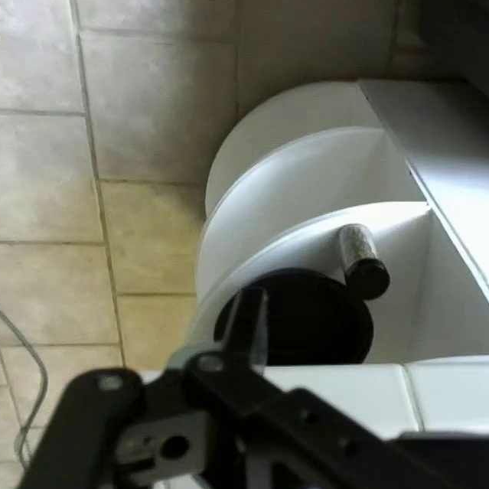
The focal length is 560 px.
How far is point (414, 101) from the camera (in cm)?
100.9
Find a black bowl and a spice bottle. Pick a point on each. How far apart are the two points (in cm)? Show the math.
Black bowl: pixel (314, 324), depth ~ 69.0 cm
Spice bottle: pixel (362, 261), depth ~ 55.9 cm
Difference in the image plane ~ 9.3 cm
Depth difference = 69.0 - 55.9 = 13.1 cm
Straight-line distance = sqrt(difference in the image plane**2 + depth difference**2) = sqrt(9.3**2 + 13.1**2) = 16.1 cm
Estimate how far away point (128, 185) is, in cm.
124.4
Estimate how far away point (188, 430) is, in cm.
11.4
